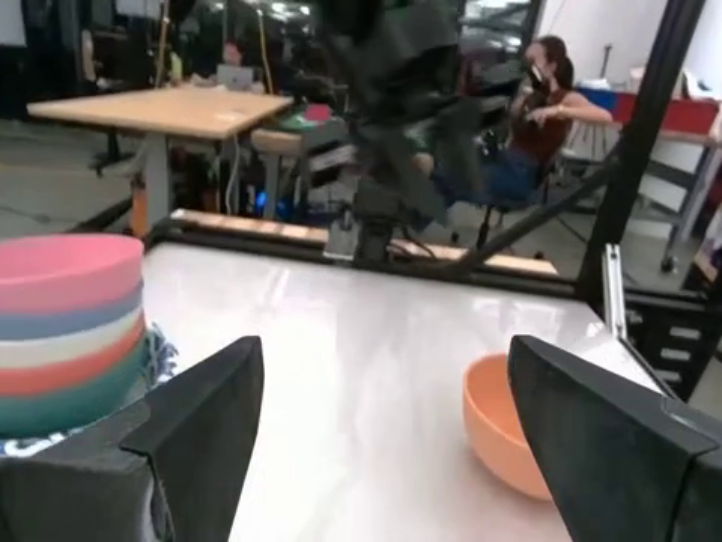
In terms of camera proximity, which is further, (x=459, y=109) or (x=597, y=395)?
(x=459, y=109)

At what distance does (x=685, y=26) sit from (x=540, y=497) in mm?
672

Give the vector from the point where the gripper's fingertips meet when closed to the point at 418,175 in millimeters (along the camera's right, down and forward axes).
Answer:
(37, -92, 259)

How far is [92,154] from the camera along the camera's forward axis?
4340 millimetres

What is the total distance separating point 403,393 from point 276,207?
2327 mm

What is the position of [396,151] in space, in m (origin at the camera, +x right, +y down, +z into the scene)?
(0.026, -0.089, 0.364)

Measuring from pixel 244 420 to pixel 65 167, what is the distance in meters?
4.59

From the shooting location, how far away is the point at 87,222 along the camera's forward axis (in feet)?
9.73

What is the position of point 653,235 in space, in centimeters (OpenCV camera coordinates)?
(244.7, -29.6, 415.5)

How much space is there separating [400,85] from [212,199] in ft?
9.21

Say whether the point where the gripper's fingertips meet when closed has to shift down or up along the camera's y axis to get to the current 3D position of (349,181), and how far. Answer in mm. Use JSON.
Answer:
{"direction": "up", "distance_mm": 94}

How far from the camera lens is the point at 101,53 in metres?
3.43

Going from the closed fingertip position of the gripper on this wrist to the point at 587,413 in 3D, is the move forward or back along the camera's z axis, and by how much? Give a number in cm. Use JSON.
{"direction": "back", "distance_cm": 3.1}

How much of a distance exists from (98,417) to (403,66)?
0.34 m

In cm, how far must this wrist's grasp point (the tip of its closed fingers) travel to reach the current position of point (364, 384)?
44.6

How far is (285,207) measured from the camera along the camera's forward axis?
289.4 cm

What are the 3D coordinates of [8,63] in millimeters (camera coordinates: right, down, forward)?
(-2862, -1678, 3798)

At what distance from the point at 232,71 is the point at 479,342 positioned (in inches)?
134.49

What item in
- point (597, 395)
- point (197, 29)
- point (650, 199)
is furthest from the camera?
point (650, 199)

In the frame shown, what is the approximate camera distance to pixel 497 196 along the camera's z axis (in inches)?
117.22

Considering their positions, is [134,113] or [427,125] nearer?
[427,125]

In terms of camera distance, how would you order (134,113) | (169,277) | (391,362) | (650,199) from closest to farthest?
(391,362)
(169,277)
(134,113)
(650,199)

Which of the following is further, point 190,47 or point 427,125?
point 190,47

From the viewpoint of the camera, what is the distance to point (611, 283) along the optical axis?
0.80m

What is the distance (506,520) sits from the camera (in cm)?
40.1

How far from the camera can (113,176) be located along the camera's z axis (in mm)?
3888

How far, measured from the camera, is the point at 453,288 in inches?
33.01
